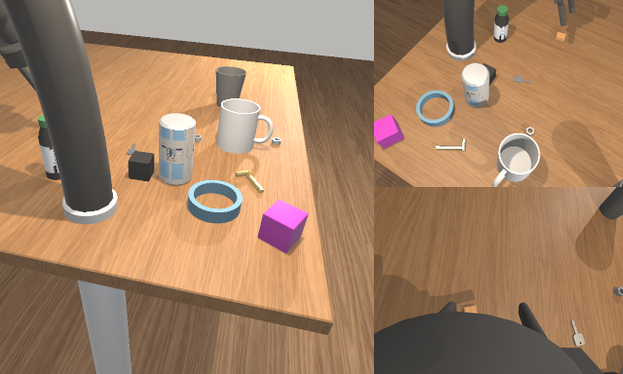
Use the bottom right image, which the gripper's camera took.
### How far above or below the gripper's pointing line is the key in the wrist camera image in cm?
down by 10.0 cm

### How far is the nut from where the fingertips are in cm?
32.8 cm

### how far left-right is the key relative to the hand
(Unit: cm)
right by 16.9 cm

